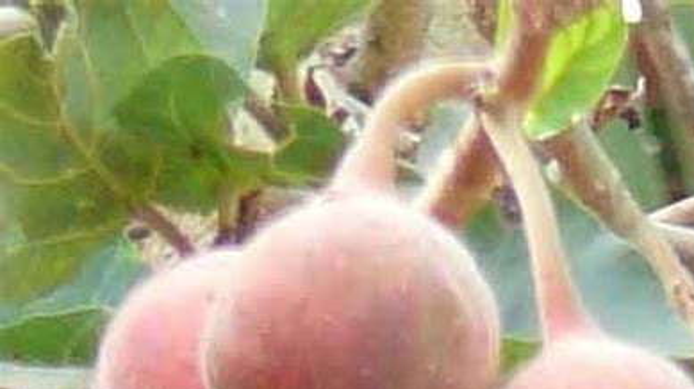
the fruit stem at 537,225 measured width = 4 millimeters
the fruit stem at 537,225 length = 25 millimeters
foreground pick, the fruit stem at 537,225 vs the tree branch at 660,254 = the fruit stem
